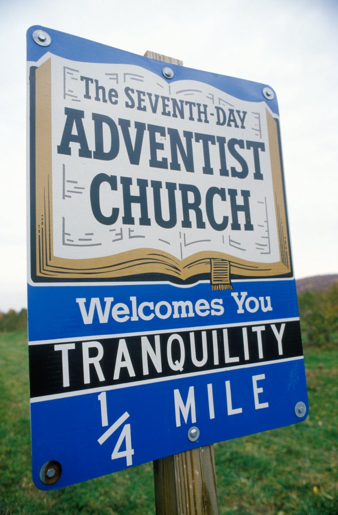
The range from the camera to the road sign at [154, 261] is 83.5 centimetres.
